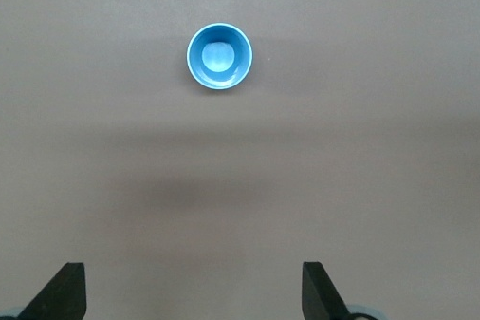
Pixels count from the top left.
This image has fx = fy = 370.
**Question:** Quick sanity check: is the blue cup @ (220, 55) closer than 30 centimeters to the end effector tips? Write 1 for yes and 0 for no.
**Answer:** 0

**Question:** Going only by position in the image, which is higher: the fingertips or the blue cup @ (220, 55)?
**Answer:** the blue cup @ (220, 55)

